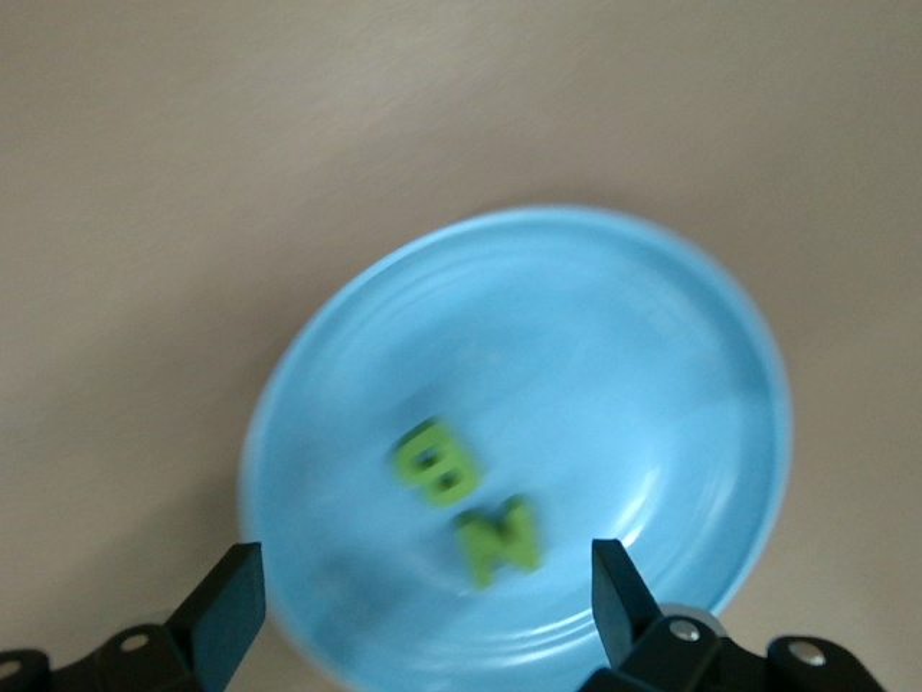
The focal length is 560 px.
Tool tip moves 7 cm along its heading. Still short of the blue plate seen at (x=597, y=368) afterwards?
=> no
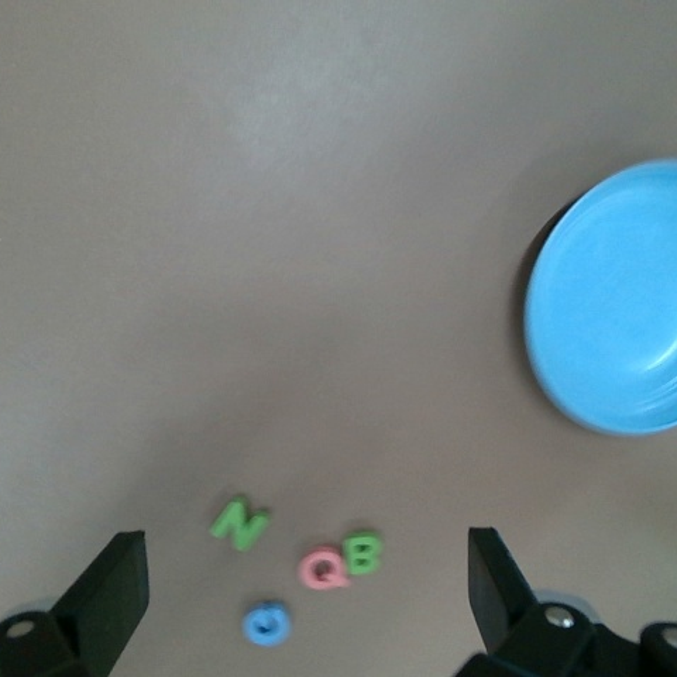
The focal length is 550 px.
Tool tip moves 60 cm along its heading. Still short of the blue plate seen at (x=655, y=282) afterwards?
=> no
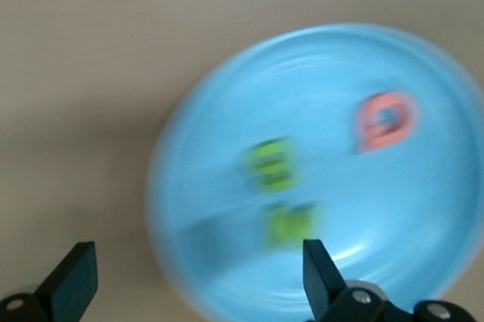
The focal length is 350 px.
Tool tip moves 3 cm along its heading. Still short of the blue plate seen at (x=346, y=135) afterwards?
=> yes
